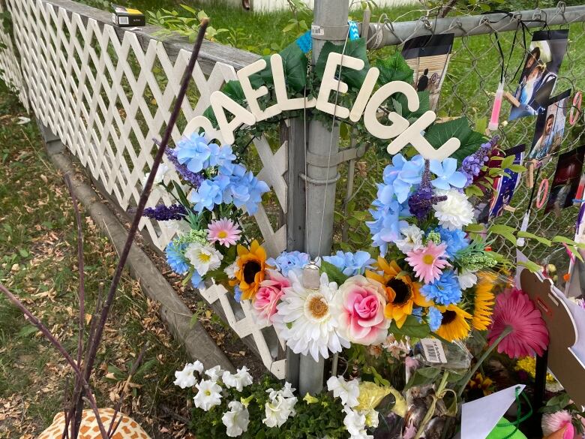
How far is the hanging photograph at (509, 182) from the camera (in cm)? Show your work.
Edges: (516, 145), (498, 216)
True span ≈ 21.0 cm
Span in the image = √((516 − 498)² + (216 − 145)²) = 73 px
Focal length ≈ 430 px
Depth = focal length × true span / span in the image = 430 × 21.0 / 73 = 123.7 cm
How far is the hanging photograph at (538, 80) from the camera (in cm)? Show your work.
Edges: (553, 29), (526, 116)
True span ≈ 24.6 cm
Span in the image = √((553 − 526)² + (116 − 29)²) = 91 px
Depth = focal length × true span / span in the image = 430 × 24.6 / 91 = 116.2 cm
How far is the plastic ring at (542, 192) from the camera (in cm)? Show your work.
Edges: (546, 178), (538, 209)
True span ≈ 11.4 cm
Span in the image = √((546 − 538)² + (209 − 178)²) = 32 px
Depth = focal length × true span / span in the image = 430 × 11.4 / 32 = 153.2 cm
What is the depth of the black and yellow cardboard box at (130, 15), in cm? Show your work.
Edges: (111, 14), (145, 22)
True span ≈ 13.8 cm
Span in the image = √((145 − 111)² + (22 − 14)²) = 35 px
Depth = focal length × true span / span in the image = 430 × 13.8 / 35 = 169.5 cm
